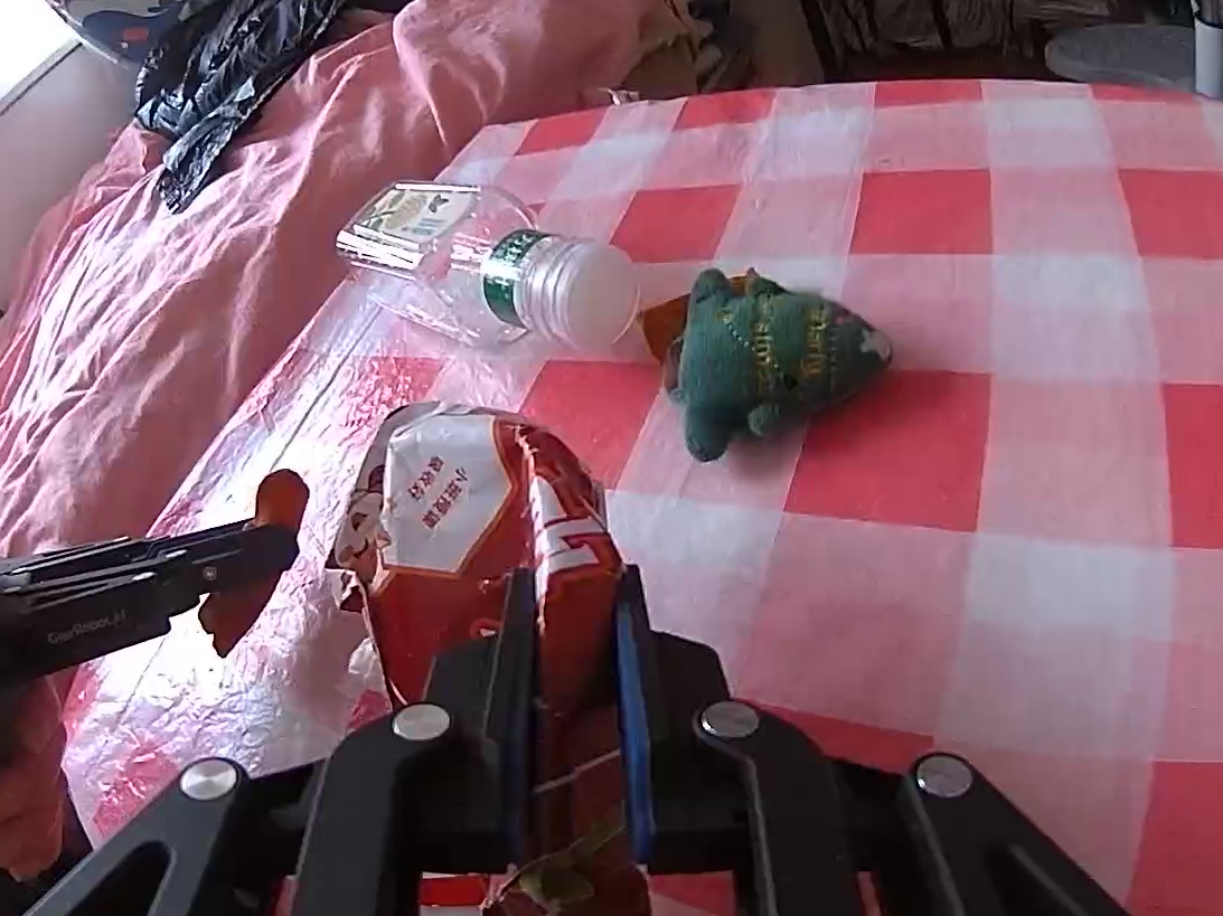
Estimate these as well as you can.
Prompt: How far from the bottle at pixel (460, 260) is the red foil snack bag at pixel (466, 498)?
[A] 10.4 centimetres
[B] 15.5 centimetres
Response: B

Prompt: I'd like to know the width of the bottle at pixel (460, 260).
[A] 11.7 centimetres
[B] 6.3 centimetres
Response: B

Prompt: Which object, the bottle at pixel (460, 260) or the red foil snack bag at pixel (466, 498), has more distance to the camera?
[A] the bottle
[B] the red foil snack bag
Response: A

